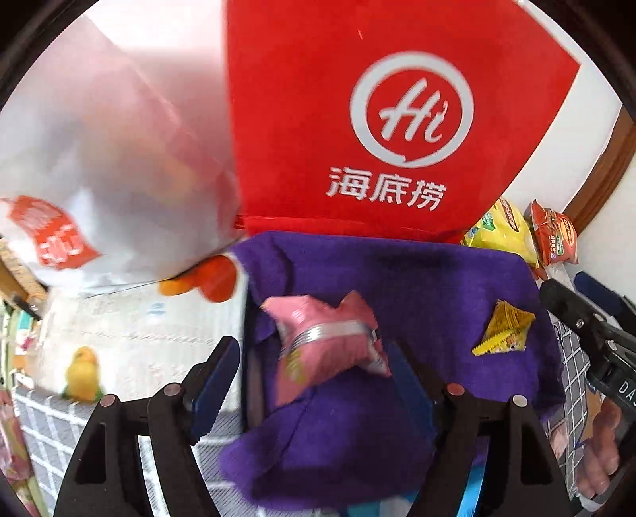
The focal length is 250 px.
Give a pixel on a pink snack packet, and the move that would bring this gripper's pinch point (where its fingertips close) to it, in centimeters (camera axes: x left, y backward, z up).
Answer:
(329, 341), offset (-0.9, -0.9, -0.3)

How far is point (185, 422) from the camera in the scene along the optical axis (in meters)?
0.060

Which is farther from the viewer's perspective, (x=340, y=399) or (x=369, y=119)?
(x=340, y=399)

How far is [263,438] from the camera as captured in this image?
127mm

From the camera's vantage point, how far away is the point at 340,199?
7.17 inches

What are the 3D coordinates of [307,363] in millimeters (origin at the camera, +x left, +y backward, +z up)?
(4, -136, -51)

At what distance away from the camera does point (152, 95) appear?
110 mm

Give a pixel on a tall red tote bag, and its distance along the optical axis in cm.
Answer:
(357, 119), 12.4 cm

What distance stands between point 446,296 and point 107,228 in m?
0.300

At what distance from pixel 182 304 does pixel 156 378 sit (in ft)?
0.237

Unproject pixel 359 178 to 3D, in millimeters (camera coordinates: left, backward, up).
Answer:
(-33, -165, 71)

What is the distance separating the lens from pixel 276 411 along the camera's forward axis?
15.1cm

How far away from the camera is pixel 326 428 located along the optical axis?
156 millimetres

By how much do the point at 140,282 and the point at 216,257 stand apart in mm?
81

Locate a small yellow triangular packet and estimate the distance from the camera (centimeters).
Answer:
(503, 332), 17.5 centimeters

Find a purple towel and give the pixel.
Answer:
(429, 286)

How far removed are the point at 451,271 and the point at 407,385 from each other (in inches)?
7.71

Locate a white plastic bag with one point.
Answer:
(99, 179)

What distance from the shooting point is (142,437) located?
0.124 metres

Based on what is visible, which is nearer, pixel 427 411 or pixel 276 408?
pixel 427 411

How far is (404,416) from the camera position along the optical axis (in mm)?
165

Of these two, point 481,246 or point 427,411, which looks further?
point 481,246
